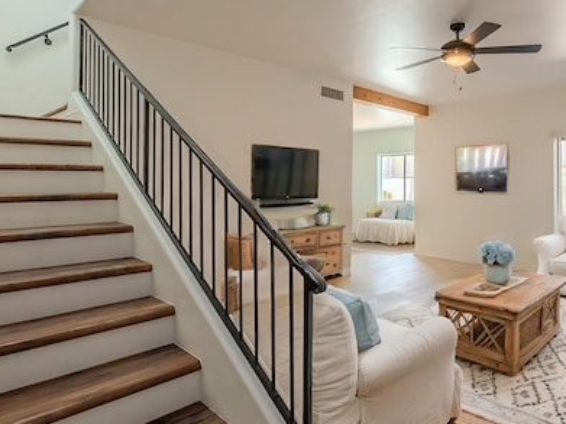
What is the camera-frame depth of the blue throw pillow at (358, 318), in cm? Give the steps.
Edge pixels: (332, 285), (367, 350)
Actual span parallel to the image plane: about 34.4 cm
Span in the image = sqrt((367 - 332)^2 + (350 - 285)^2) = 74 px
Focal length: about 410 px
Depth = focal length * actual span / span in the image = 410 * 34.4 / 74 = 190.6 cm
